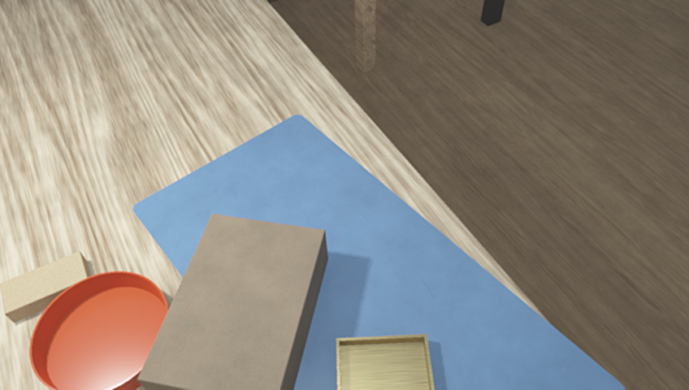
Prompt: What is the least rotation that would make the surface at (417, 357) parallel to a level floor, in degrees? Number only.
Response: 0

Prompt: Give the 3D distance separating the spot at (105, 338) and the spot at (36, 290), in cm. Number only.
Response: 9

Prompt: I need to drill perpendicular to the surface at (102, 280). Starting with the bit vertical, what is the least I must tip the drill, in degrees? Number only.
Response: 85

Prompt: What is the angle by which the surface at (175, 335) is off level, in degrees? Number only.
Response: 0

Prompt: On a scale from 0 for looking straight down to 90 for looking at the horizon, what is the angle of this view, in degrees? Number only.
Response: 40

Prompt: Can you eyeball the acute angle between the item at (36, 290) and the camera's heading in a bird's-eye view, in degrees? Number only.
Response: 64

